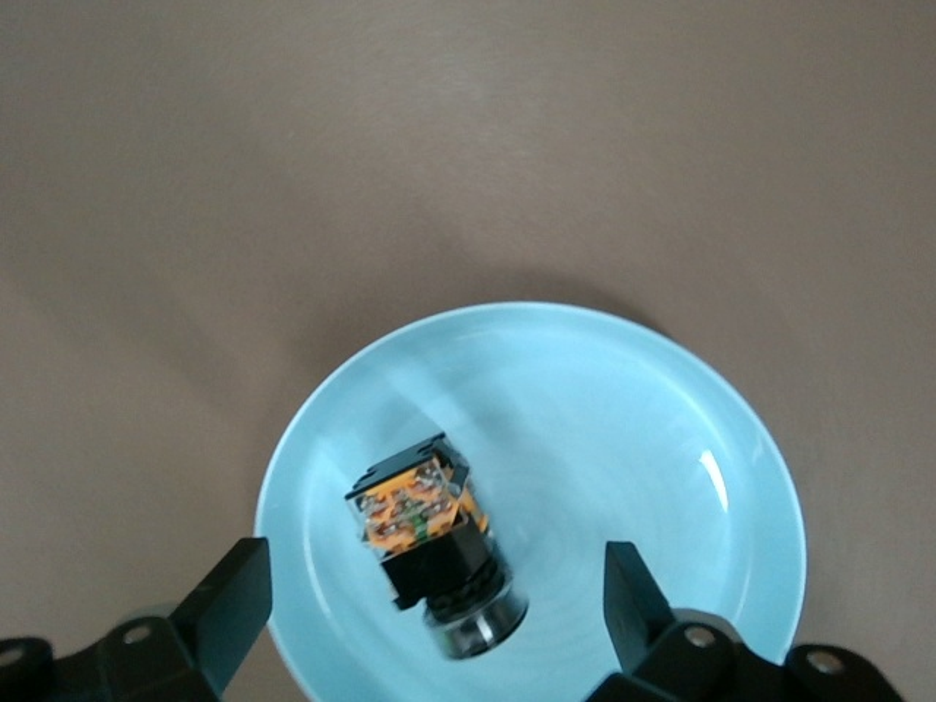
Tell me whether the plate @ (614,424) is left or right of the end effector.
right
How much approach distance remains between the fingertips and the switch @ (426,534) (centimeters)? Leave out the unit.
2.0
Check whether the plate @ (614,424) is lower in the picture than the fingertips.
no
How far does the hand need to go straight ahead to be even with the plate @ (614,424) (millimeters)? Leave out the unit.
37
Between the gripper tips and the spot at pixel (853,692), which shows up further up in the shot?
the gripper tips
